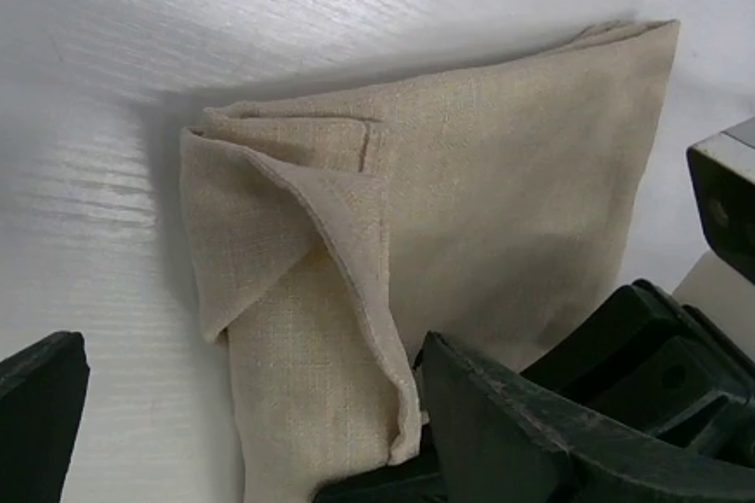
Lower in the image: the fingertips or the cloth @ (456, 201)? the fingertips
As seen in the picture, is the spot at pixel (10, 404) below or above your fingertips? below
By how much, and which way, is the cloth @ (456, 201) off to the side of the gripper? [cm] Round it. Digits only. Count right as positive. 7
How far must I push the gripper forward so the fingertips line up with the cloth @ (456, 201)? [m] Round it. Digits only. 0.09
